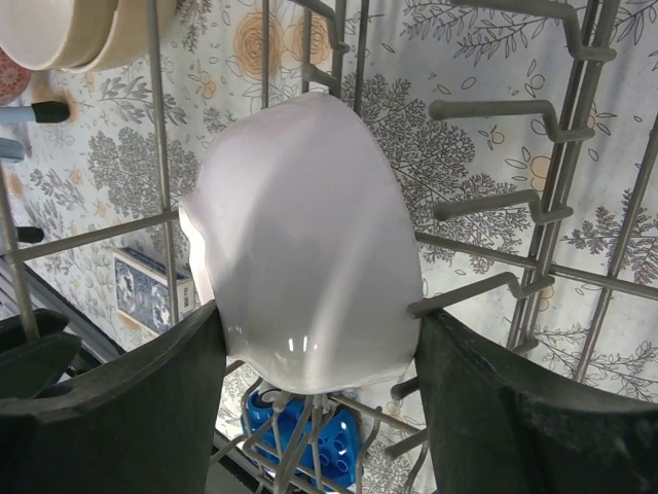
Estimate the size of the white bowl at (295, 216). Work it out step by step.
Physical size ≈ 8.9 cm
Edge pixels: (261, 113), (343, 388)
Size in pixels = sqrt((343 - 261)^2 + (388 - 113)^2) = 287 px
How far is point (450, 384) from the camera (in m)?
0.10
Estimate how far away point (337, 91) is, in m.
0.24
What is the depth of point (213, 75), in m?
0.30
